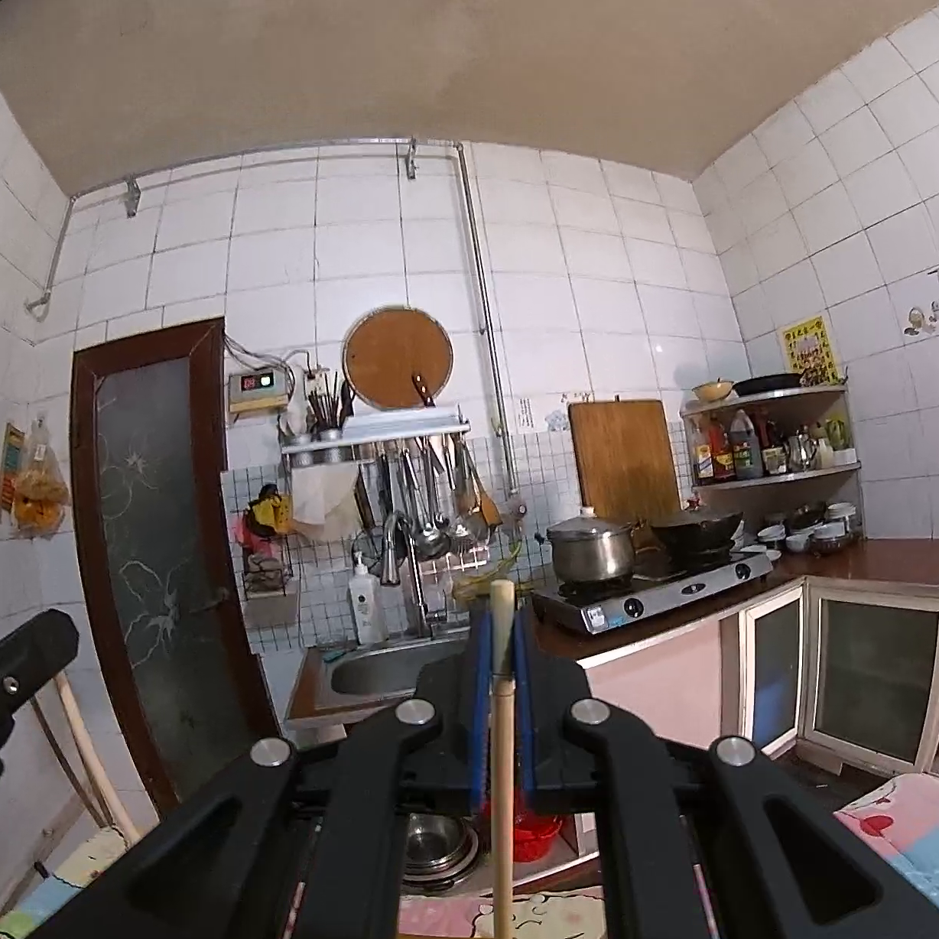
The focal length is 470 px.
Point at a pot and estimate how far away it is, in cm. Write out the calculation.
Position in the image: (592, 549)
Endpoints: (552, 548), (632, 540)
Span in the image = √((632 - 552)² + (548 - 540)²) = 80 px
True span ≈ 22.4 cm
Depth = focal length × true span / span in the image = 470 × 22.4 / 80 = 131.6 cm
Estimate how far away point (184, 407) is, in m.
1.295
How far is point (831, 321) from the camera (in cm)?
151.3
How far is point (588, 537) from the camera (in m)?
1.253
